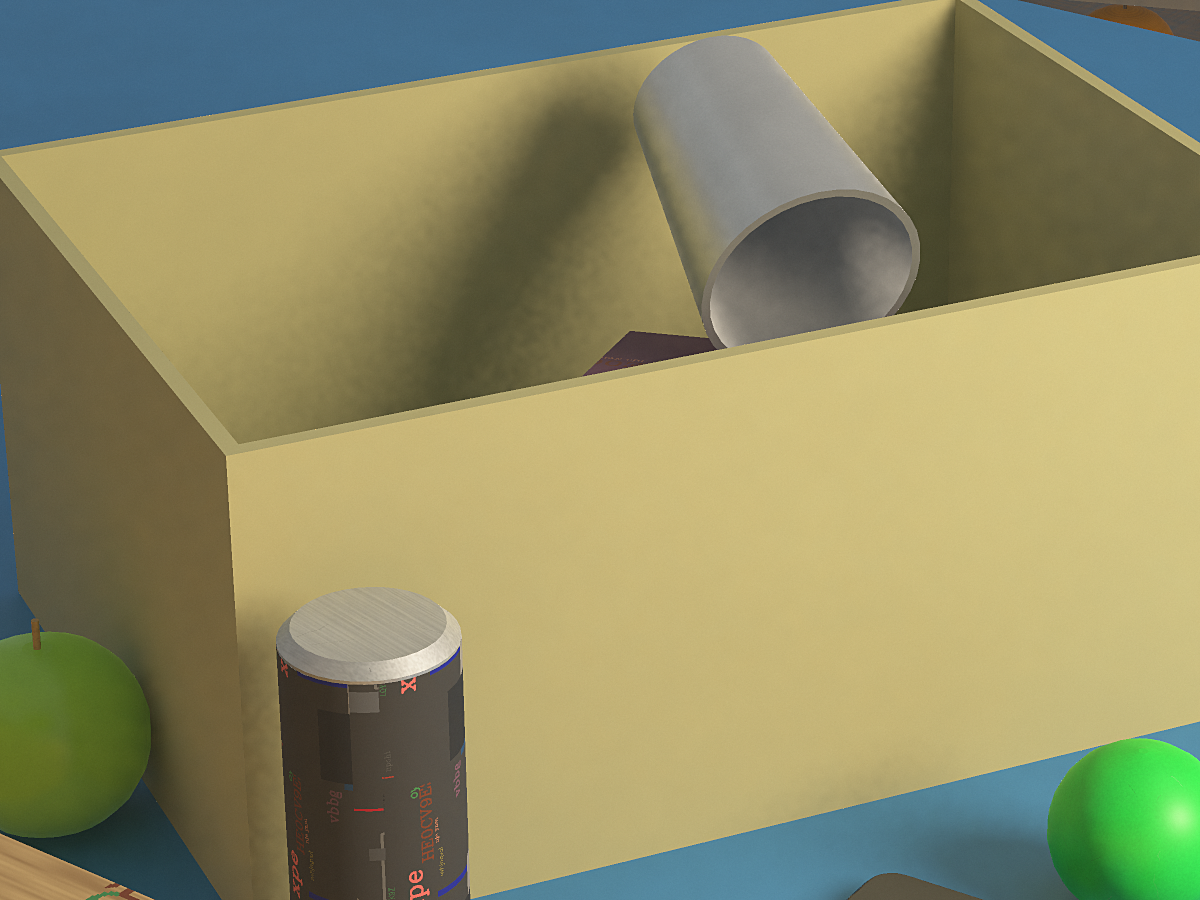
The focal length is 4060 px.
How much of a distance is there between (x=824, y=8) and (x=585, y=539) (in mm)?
814

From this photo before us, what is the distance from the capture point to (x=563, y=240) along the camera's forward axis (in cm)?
149.2

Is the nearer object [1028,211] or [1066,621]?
[1066,621]

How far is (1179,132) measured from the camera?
139.3cm

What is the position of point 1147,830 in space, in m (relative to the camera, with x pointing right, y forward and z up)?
(0.165, 1.225, -0.115)

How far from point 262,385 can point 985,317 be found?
0.31 meters

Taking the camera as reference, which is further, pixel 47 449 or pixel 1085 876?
pixel 47 449

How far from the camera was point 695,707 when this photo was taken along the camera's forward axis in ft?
4.21

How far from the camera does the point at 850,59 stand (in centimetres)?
151.1

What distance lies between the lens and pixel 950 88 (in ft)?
5.03

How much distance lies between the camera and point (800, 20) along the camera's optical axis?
149.8 centimetres

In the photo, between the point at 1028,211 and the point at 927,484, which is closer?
the point at 927,484

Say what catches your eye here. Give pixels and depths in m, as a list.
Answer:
- cup [757,167]: 1.354 m

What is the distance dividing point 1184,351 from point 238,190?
0.34 metres

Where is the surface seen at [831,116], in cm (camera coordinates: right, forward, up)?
(8.6, 151.8, 12.5)

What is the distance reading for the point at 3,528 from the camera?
4.957ft

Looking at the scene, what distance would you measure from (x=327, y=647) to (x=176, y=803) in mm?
182

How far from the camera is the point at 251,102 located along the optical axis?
190.1 centimetres
